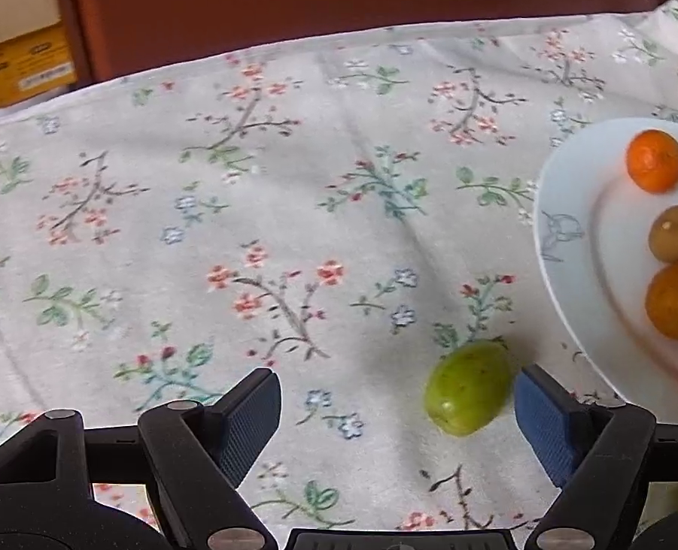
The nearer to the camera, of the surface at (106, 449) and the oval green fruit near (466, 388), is the surface at (106, 449).
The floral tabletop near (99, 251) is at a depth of 23.0 cm.
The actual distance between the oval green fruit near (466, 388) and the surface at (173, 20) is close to 22.8 cm.
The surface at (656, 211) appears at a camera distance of 25.1 cm.
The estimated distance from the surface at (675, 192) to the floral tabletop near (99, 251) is 28.7 cm.
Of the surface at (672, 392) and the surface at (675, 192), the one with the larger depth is the surface at (675, 192).
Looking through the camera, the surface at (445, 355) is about 20.9 cm away.
